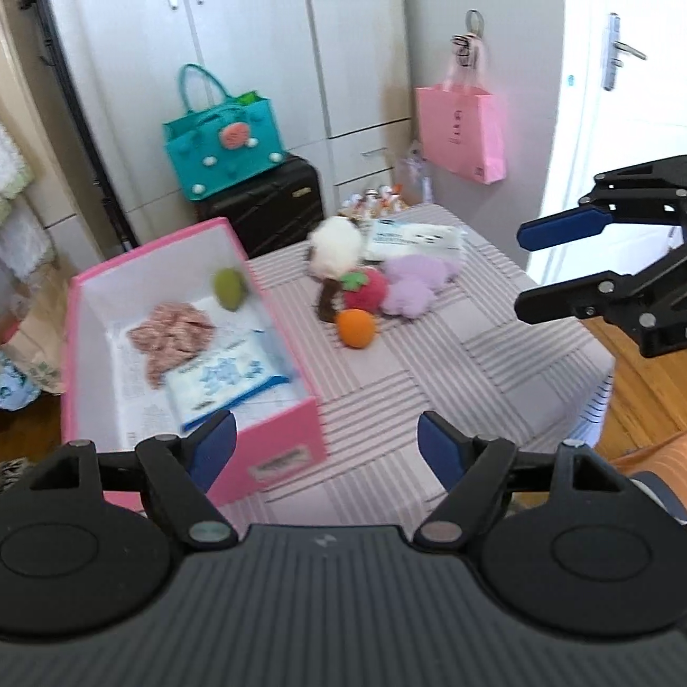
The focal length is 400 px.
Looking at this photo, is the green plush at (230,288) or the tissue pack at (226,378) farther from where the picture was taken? green plush
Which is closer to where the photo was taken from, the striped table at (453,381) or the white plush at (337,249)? striped table
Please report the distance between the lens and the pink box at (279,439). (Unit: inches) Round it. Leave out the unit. 11
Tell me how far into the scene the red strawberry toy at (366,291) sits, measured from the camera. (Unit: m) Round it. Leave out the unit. 0.43
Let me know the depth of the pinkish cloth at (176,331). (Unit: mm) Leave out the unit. 418
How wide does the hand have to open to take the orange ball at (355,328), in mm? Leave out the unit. 43
